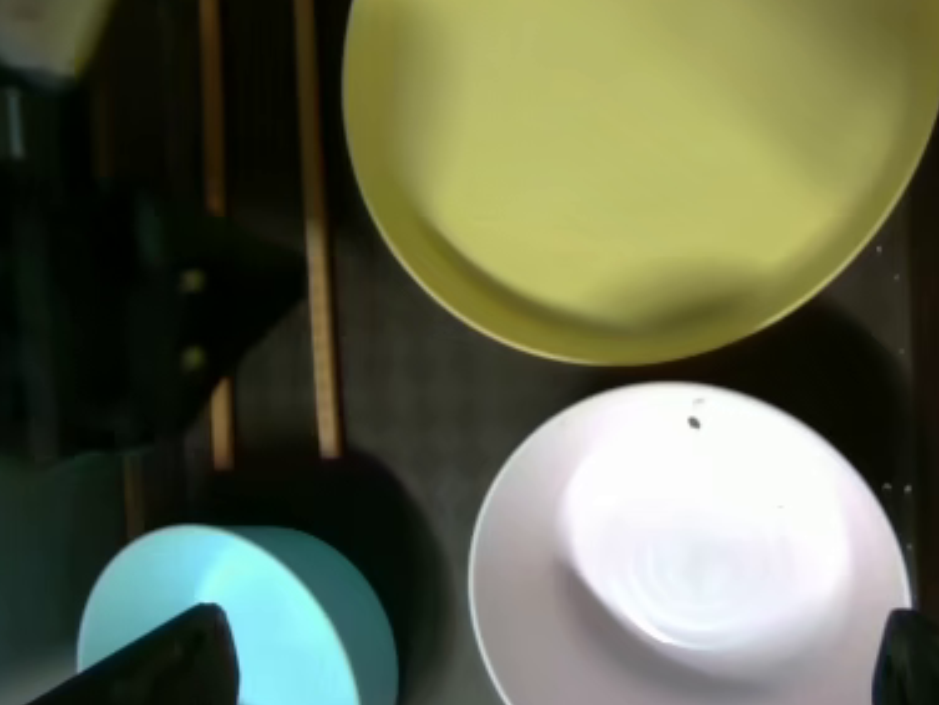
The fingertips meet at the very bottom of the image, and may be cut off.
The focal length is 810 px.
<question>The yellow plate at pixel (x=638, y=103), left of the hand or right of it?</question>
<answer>right</answer>
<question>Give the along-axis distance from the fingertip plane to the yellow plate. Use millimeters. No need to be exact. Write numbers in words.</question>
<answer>two hundred one millimetres</answer>
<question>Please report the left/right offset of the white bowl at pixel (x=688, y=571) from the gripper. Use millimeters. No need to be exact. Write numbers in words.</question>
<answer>right: forty-five millimetres</answer>
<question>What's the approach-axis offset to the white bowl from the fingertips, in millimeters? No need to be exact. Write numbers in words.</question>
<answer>one hundred forty millimetres</answer>
